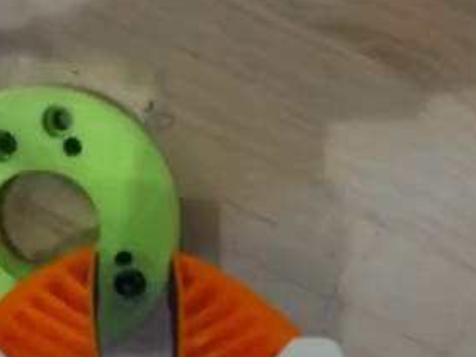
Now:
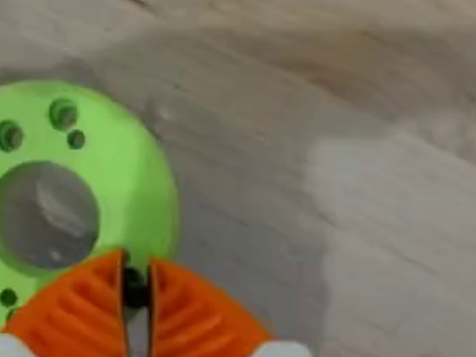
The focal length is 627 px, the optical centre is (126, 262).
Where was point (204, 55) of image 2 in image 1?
[230, 15]
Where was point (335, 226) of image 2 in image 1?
[382, 227]
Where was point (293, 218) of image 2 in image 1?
[331, 217]
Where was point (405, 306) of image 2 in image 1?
[460, 322]
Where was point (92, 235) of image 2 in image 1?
[90, 234]
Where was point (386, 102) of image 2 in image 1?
[452, 77]
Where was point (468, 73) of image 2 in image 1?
out of view
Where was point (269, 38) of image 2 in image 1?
out of view
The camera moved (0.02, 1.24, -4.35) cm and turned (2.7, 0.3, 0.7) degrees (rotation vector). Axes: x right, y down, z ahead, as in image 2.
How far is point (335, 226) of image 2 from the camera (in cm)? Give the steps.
In image 1: (382, 227)
Lens distortion: small
Corrected for the turn = (382, 227) rotated by (-2.7, -0.3, -0.7) degrees = (377, 254)
Disparity in x = 377 - 335 = 42 px
Pixels from centre = 377 - 126 = 251 px
Depth = (focal length × move right - pixels from centre × move ahead) / disparity = (627 × 0.02 - 251 × (-4.35)) / 42 = (12.54 - (-1091.85)) / 42 = 1104.39 / 42 = 26.3 cm
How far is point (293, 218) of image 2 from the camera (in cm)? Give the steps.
In image 1: (331, 217)
Lens distortion: small
Corrected for the turn = (331, 217) rotated by (-2.7, -0.3, -0.7) degrees = (327, 244)
Disparity in x = 327 - 293 = 34 px
Pixels from centre = 327 - 126 = 201 px
Depth = (focal length × move right - pixels from centre × move ahead) / disparity = (627 × 0.02 - 201 × (-4.35)) / 34 = (12.54 - (-874.35)) / 34 = 886.89 / 34 = 26.1 cm
